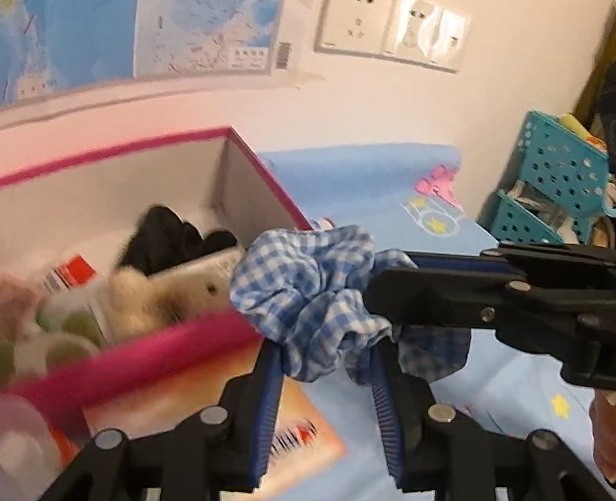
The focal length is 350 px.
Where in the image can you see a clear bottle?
[11, 450]

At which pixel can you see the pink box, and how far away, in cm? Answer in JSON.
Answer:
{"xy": [99, 367], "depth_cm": 13.9}

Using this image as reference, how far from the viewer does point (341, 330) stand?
0.102 m

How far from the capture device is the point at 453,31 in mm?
378

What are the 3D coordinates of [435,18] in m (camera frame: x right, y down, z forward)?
(0.155, -0.293, 0.351)

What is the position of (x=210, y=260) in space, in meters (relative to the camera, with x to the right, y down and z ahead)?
(-0.071, 0.007, 0.251)

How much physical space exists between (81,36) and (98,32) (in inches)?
0.57

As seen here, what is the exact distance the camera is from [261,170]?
0.267 meters

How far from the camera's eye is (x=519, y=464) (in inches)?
2.29

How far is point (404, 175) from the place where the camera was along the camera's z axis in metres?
0.489

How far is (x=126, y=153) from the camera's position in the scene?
0.827 ft

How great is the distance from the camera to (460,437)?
0.214 feet

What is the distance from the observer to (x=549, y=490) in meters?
0.045

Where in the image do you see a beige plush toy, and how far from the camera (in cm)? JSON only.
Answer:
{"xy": [157, 295], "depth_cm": 18.9}

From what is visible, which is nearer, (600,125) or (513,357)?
(513,357)

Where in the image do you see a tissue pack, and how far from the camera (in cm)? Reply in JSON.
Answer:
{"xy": [305, 433], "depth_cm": 16.9}

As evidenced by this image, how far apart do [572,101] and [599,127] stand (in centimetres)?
15.8

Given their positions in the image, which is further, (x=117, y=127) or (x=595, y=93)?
(x=595, y=93)

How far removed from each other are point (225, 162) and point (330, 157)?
142 millimetres

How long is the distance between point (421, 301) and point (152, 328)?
0.153 m
